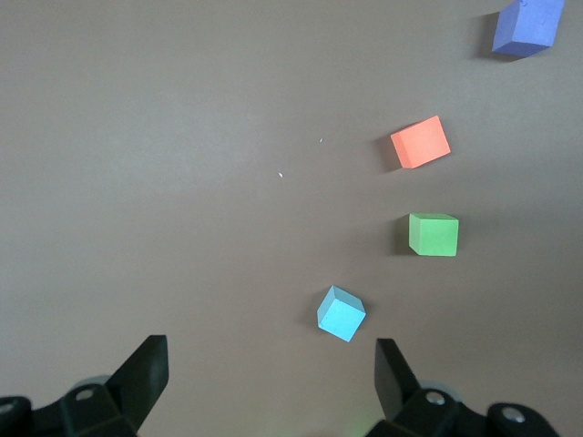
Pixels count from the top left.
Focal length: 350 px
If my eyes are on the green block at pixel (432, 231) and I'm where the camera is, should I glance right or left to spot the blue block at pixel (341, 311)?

left

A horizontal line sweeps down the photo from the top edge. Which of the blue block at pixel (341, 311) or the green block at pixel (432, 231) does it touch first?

the green block

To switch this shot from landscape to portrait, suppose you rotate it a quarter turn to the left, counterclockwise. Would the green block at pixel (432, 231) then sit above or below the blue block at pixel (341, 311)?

above

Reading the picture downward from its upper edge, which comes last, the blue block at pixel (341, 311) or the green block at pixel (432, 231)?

the blue block

